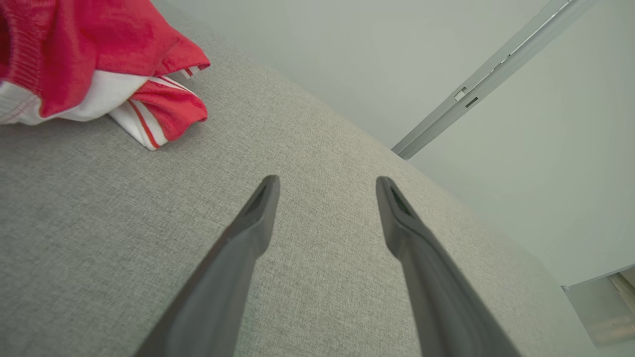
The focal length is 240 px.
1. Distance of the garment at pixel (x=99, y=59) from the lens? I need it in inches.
approx. 5.7 in
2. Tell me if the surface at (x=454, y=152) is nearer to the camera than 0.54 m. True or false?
false
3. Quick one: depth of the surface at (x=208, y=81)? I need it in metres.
approx. 0.260 m
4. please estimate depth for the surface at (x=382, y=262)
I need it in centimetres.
approx. 23.1 cm
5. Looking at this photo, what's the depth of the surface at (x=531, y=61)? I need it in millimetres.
approx. 557 mm
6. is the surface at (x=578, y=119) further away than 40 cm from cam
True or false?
true
